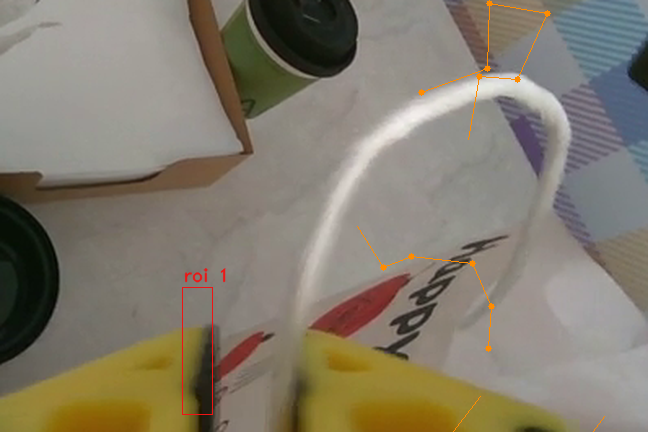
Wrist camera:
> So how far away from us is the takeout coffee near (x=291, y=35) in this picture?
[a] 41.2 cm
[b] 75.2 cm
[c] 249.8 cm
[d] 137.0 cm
a
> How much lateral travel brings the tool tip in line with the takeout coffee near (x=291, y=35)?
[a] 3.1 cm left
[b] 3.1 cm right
b
